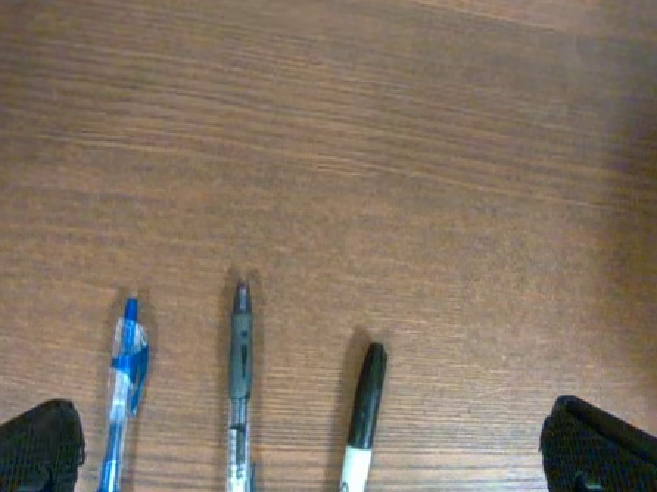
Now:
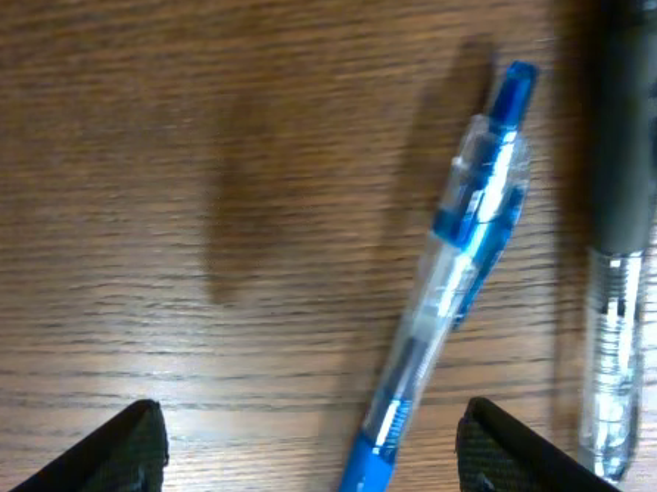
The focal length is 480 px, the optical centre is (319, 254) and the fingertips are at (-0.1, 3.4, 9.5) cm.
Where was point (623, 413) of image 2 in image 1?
[241, 491]
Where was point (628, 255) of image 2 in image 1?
[240, 399]
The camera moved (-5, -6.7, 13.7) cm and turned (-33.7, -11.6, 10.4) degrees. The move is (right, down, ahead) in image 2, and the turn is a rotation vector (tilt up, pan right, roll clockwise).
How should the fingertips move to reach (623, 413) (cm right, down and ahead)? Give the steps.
In image 1: (241, 491)
Lens distortion: small
Without the rotation = (241, 491) rotated by (33.7, 11.6, -10.4) degrees = (359, 192)
Parallax in x = 359 - 623 = -264 px
Pixels from centre = 359 - 319 = 40 px
Depth = (focal length × move right - pixels from centre × move ahead) / parallax = (480 × (-5) - 40 × 13.7) / (-264) = (-2400 - 548) / (-264) = -2948 / (-264) = 11.2 cm
Right of the camera = (x - centre x) × depth / focal length = (623 - 319) × 11.2 / 480 = 7.1 cm
Down from the camera = (y - centre y) × depth / focal length = (413 - 254) × 11.2 / 480 = 3.7 cm
From the fingertips = (right, down, depth) - fingertips = (7.1, 3.7, 11.2) - (-0.1, 3.4, 9.5) = (7.2, 0.3, 1.7) cm
If I closed now, would that point be between the fingertips? no
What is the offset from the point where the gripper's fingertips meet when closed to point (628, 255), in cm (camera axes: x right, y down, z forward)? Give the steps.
In image 1: (240, 399)
Lens distortion: small
Without the rotation = (240, 399) rotated by (33.7, 11.6, -10.4) degrees = (341, 112)
Parallax in x = 341 - 628 = -287 px
Pixels from centre = 341 - 319 = 22 px
Depth = (focal length × move right - pixels from centre × move ahead) / parallax = (480 × (-5) - 22 × 13.7) / (-287) = (-2400 - 301.4) / (-287) = -2701.4 / (-287) = 9.4 cm
Right of the camera = (x - centre x) × depth / focal length = (628 - 319) × 9.4 / 480 = 6.1 cm
Down from the camera = (y - centre y) × depth / focal length = (255 - 254) × 9.4 / 480 = 0.0 cm
From the fingertips = (right, down, depth) - fingertips = (6.1, 0.0, 9.4) - (-0.1, 3.4, 9.5) = (6.2, -3.4, -0.1) cm
If I closed now, would that point be between the fingertips? no
